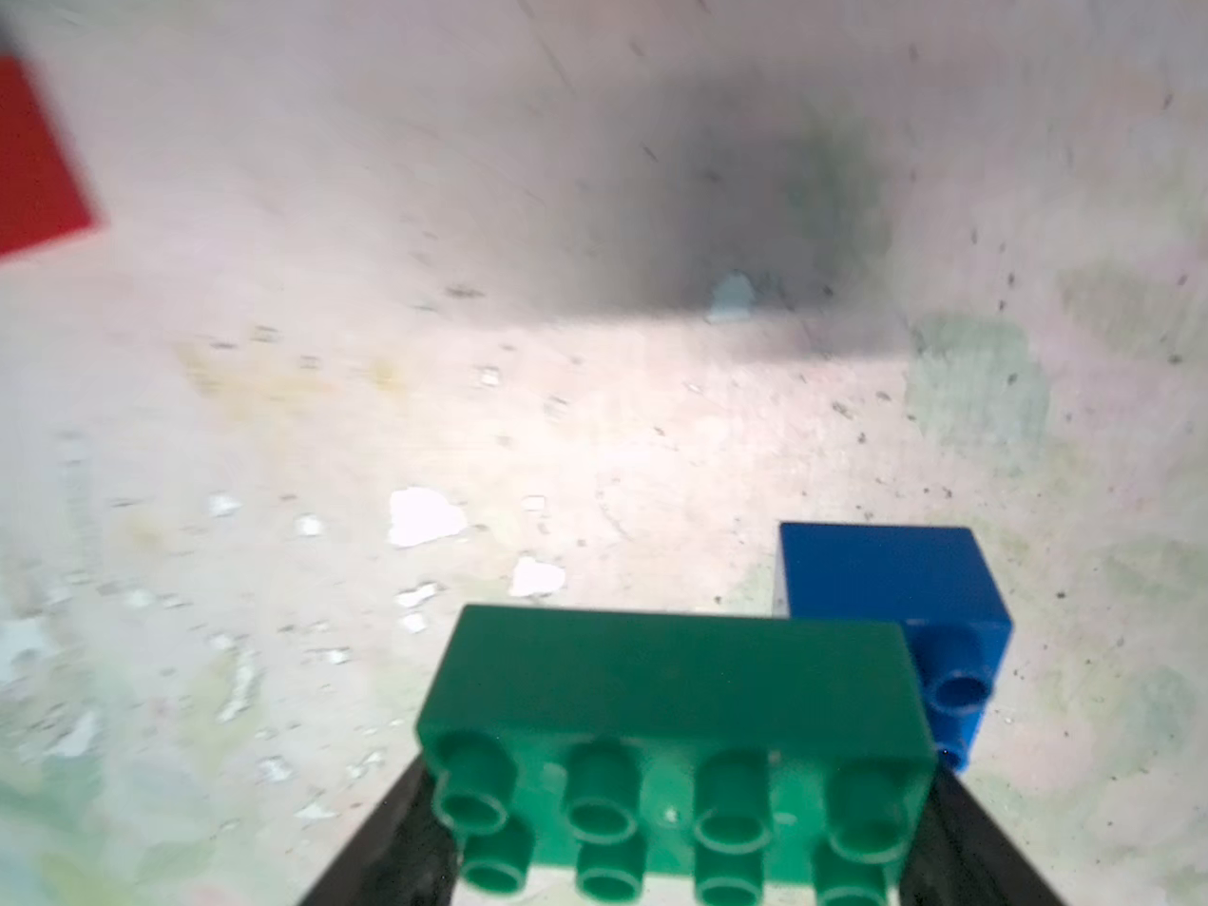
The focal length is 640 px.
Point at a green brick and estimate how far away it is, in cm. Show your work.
Pixel: (634, 745)
Edge pixels: (424, 753), (933, 774)
Span in pixels = sqrt((933 - 424)^2 + (774 - 753)^2) = 509 px
Physical span: about 5.8 cm
Distance from the camera = focal length * physical span / span in pixels = 640 * 5.8 / 509 = 7.3 cm
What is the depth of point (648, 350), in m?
0.153
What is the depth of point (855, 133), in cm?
13.1
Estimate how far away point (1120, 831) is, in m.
0.238
